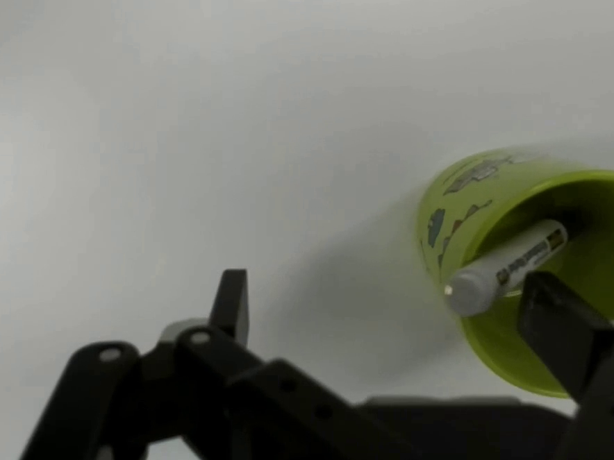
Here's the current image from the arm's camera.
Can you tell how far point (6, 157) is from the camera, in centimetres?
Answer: about 28.1 centimetres
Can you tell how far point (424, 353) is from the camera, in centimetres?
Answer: about 30.4 centimetres
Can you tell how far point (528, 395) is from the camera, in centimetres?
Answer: about 30.6 centimetres
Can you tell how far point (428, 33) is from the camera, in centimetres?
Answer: about 26.2 centimetres
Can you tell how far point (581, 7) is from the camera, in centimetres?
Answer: about 25.7 centimetres
